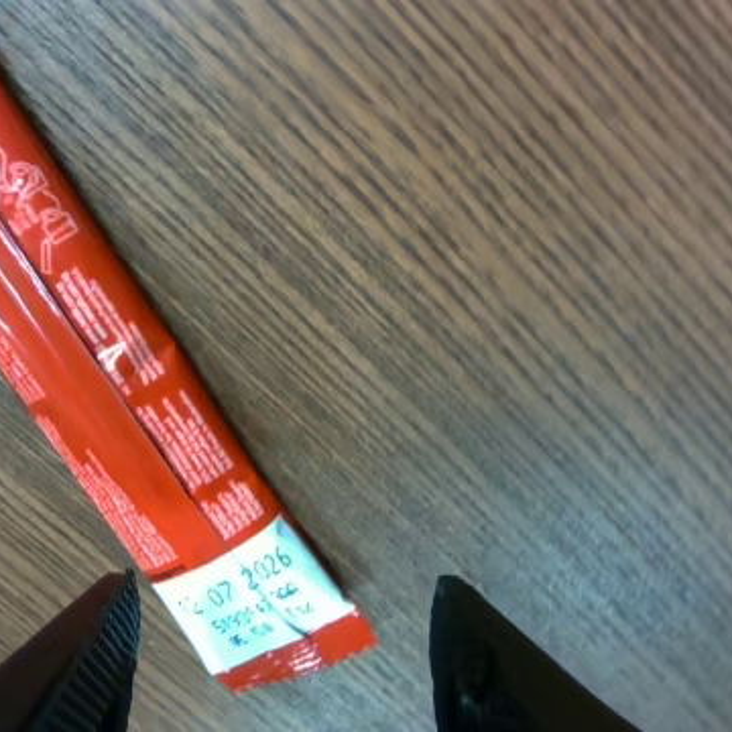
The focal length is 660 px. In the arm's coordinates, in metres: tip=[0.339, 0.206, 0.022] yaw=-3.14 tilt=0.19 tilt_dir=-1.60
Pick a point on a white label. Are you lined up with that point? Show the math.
White label: pixel (259, 598)
Going straight down, the gripper lands at: (281, 521)
Offset right in the picture ≈ -0.004 m
Offset up in the picture ≈ -0.015 m
Picture right, in the arm's axes = (cos(yaw), sin(yaw)) = (cos(-3.14), sin(-3.14)) = (-1.000, -0.002)
Picture up, in the arm's axes = (-sin(yaw), cos(yaw)) = (0.002, -1.000)
Move = offset right × picture right + offset up × picture up = -0.004 × (-1.000, -0.002) + (-0.015) × (0.002, -1.000) = (0.004, 0.015) m
New position = tip + move = (0.339, 0.206) + (0.004, 0.015) = (0.343, 0.221) m
Length of the move = √(0.004² + 0.015²) = 0.016 m
Lined up (within 0.02 m)? 0.016 < 0.02, so yes
